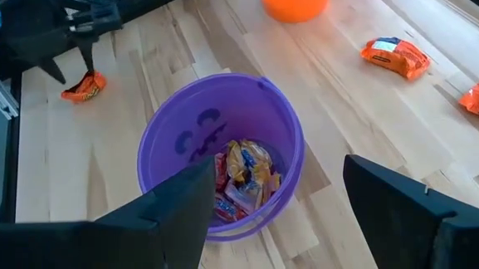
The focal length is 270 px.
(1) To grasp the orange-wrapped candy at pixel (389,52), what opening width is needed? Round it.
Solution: 4 cm
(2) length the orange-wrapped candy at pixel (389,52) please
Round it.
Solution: 8 cm
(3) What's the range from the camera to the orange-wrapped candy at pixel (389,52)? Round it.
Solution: 35 cm
